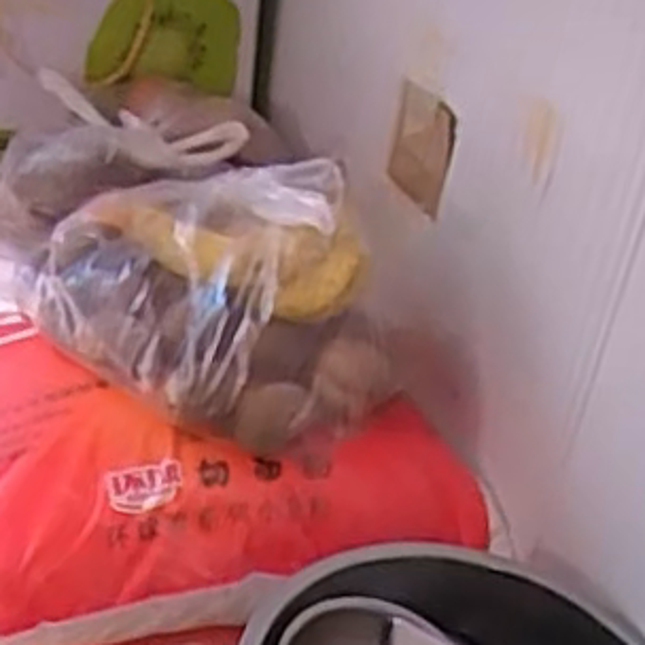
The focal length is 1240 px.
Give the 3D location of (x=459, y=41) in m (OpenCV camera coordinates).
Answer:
(0.132, -0.277, 1.274)

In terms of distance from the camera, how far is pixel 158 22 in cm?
120.7

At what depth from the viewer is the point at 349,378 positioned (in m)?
0.882

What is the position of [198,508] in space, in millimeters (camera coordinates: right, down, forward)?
(-84, 126, 830)

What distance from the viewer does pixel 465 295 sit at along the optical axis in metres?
0.956

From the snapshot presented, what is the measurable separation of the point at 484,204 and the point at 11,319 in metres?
0.378

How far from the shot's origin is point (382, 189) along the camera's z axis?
1.044 meters

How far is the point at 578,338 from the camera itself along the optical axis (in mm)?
926

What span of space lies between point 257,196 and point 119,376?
0.541 feet

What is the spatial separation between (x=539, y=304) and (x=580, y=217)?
0.081 metres

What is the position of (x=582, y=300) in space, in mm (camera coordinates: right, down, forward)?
(181, -14, 907)

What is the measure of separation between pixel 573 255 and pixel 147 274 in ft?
0.989

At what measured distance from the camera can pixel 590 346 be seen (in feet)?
3.051

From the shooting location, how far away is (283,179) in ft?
2.978

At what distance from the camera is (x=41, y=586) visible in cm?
77.9

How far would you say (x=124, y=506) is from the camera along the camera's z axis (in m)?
0.820
